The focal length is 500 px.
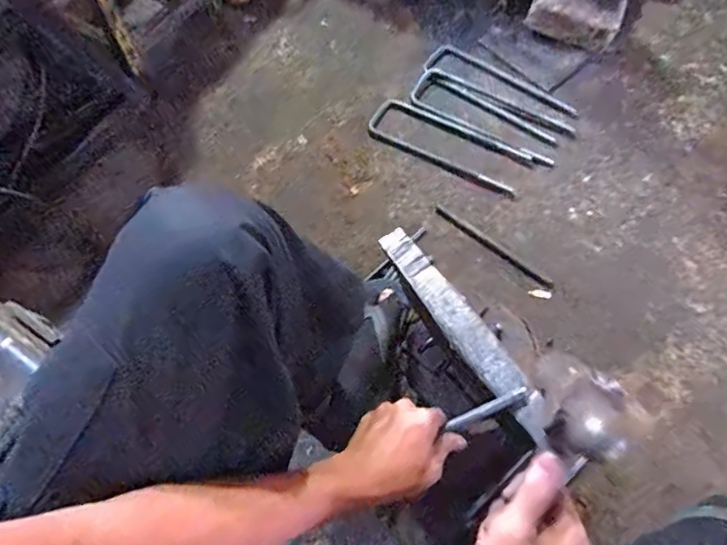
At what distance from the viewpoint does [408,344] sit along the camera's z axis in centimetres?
74.2

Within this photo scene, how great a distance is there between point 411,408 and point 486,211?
2.126ft

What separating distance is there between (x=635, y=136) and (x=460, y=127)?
1.247 feet

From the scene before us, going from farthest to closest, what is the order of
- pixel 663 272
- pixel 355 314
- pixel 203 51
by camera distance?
pixel 203 51 → pixel 663 272 → pixel 355 314

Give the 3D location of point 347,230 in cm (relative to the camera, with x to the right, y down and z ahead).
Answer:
(-3.3, -8.8, 104.4)

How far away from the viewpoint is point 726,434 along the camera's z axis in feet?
2.842

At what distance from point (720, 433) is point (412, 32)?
1.080 meters

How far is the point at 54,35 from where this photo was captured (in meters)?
1.108

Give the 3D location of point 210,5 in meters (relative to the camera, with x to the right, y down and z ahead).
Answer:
(-0.401, -0.700, 1.305)

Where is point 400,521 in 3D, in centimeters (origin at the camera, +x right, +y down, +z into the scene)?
(6.2, 42.0, 84.1)

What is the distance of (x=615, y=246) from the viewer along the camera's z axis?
99.8cm

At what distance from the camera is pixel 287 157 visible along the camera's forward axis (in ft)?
3.759

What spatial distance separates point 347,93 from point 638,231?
0.713 m

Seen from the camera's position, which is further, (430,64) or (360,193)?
(430,64)

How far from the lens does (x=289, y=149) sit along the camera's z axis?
3.790 feet

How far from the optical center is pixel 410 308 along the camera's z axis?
2.433 ft

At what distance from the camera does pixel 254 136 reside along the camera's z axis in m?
1.172

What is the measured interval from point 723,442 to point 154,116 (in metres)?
1.374

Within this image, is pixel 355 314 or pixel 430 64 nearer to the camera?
pixel 355 314

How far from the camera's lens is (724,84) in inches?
44.91

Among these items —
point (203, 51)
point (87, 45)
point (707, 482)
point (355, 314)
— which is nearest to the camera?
point (355, 314)

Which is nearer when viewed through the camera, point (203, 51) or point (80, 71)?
point (80, 71)

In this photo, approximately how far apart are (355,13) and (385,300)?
0.897m
